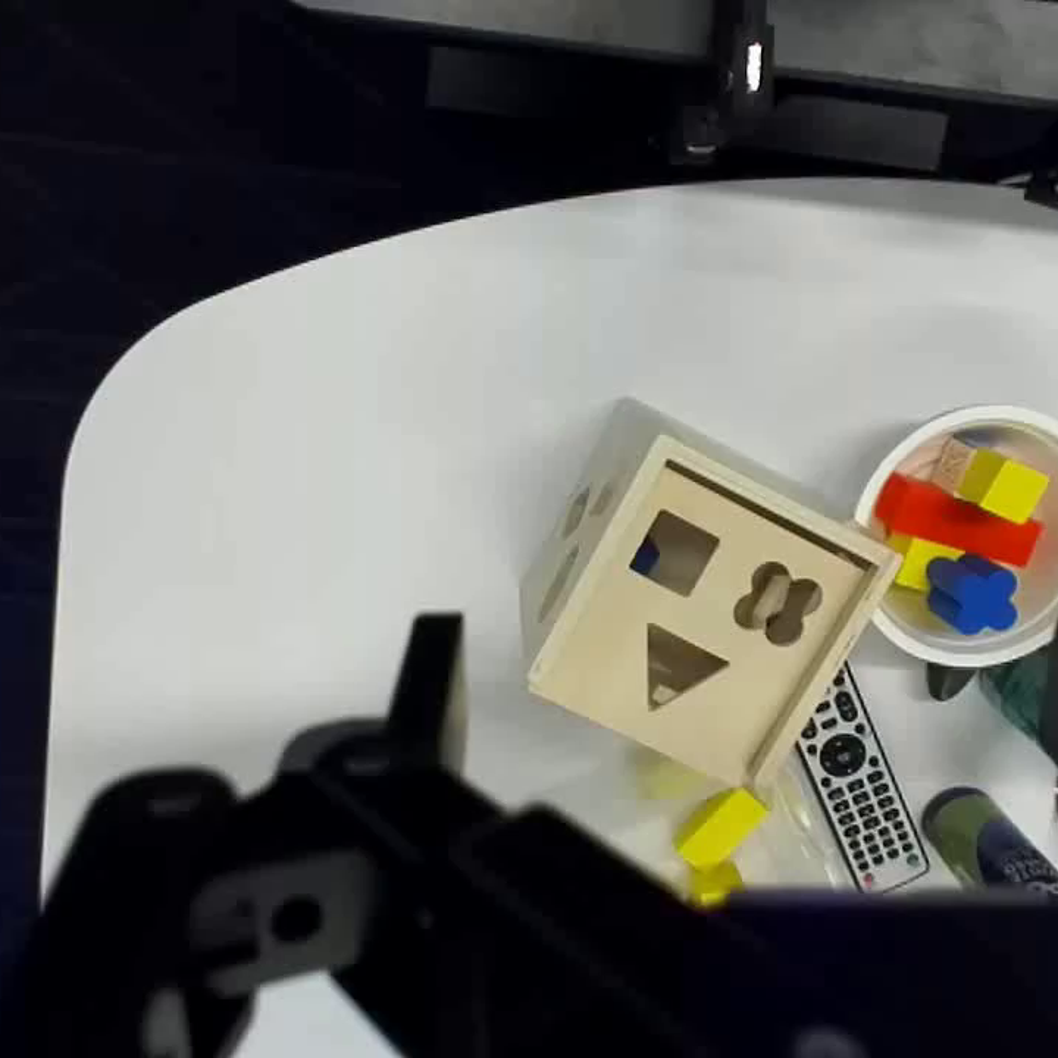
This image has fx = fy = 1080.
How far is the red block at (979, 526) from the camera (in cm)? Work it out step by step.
Physical size ≈ 9.7 cm
Edge pixels: (879, 498), (1035, 542)
Apparent size = √((1035 − 879)² + (542 − 498)²) = 162 px
Depth = focal length × physical size / apparent size = 1080 × 9.7 / 162 = 64.7 cm
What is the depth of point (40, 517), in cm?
137.7
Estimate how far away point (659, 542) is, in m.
0.561
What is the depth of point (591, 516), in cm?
56.6
